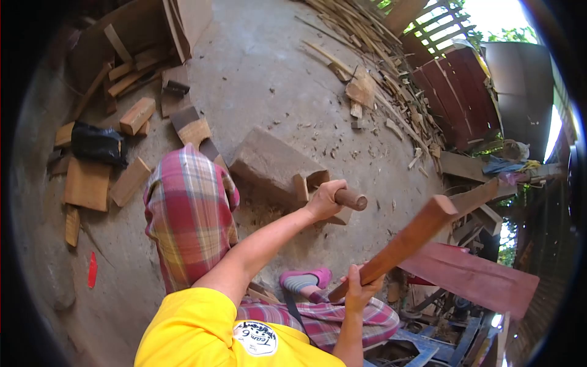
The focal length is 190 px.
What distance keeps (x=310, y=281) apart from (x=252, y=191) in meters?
0.409

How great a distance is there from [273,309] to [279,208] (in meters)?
0.418

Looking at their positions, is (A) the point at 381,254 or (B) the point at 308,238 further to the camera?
(B) the point at 308,238

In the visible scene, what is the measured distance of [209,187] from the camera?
199 millimetres

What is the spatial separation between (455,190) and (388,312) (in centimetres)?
242.4

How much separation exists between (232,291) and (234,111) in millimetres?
641

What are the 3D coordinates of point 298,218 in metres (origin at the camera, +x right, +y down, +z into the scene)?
(0.002, 0.065, 0.403)

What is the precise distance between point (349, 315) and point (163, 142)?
753mm

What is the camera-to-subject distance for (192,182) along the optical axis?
181 millimetres

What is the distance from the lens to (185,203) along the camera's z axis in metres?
0.176

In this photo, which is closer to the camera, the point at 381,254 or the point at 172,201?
the point at 172,201

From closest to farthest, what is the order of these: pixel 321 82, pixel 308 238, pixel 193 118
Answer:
pixel 193 118
pixel 308 238
pixel 321 82

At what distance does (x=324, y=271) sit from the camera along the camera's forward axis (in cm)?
75.4

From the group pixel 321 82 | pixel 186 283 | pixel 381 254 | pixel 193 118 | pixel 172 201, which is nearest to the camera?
pixel 172 201

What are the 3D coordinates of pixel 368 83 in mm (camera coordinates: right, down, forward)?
(464, -678, 1015)

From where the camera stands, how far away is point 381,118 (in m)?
1.119

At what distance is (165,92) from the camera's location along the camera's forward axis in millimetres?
495

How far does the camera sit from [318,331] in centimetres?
37.9

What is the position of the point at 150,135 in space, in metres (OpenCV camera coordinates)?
(-0.521, -0.188, 0.496)

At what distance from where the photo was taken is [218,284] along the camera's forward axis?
0.215 m

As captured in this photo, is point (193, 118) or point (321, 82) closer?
point (193, 118)

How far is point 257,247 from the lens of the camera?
322 mm

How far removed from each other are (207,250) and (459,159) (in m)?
2.303
